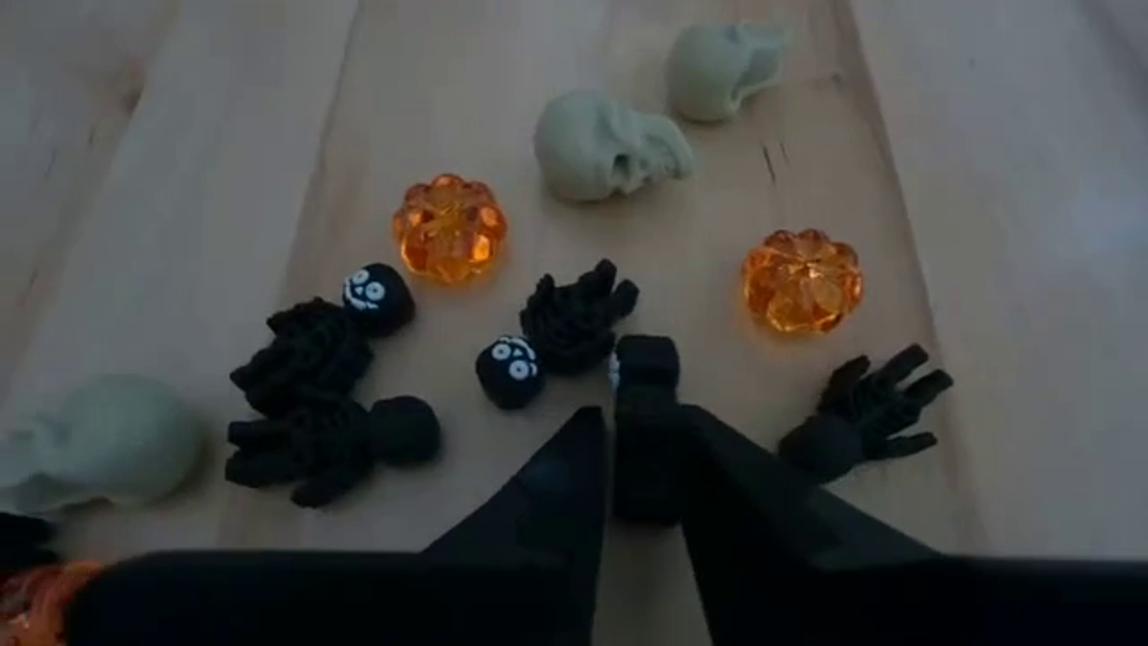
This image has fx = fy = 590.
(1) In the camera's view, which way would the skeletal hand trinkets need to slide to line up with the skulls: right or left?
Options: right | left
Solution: left
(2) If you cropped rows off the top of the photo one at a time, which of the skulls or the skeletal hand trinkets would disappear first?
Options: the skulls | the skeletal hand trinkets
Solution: the skulls
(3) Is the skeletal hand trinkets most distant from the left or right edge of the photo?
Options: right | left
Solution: left
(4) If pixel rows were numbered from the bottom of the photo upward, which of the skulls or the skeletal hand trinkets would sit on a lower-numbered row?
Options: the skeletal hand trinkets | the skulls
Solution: the skeletal hand trinkets
